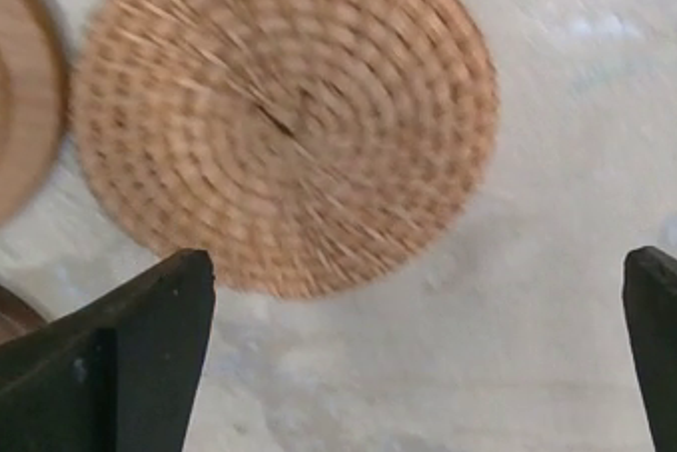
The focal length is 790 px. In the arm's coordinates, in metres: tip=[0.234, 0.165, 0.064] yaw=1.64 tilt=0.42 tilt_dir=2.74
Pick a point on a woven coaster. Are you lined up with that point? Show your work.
Woven coaster: pixel (286, 93)
Going straight down, the gripper lands at: (377, 141)
Error right in the picture ≈ -0.021 m
Error up in the picture ≈ 0.015 m
Picture right, in the arm's axes = (cos(yaw), sin(yaw)) = (cos(1.64), sin(1.64)) = (-0.069, 0.998)
Picture up, in the arm's axes = (-sin(yaw), cos(yaw)) = (-0.998, -0.069)
Move = error right * picture right + error up * picture up = -0.021 * (-0.069, 0.998) + 0.015 * (-0.998, -0.069) = (-0.014, -0.022) m
New position = tip + move = (0.234, 0.165) + (-0.014, -0.022) = (0.220, 0.143) m
Distance to move = sqrt((-0.014)^2 + (-0.022)^2) = 0.026 m
Lined up (within 0.02 m)? 0.026 >= 0.02, so no
